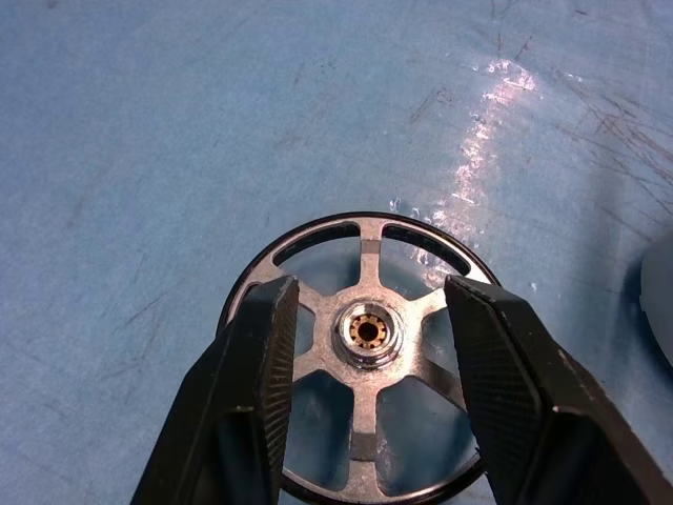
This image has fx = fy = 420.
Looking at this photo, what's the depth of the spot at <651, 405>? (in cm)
approximately 13.4 cm

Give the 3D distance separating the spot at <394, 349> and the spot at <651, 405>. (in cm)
approximately 9.5 cm

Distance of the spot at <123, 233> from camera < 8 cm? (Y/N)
N

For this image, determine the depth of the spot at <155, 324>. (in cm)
approximately 14.3 cm

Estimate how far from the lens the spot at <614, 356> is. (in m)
approximately 0.141 m

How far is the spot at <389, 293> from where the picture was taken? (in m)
approximately 0.120 m

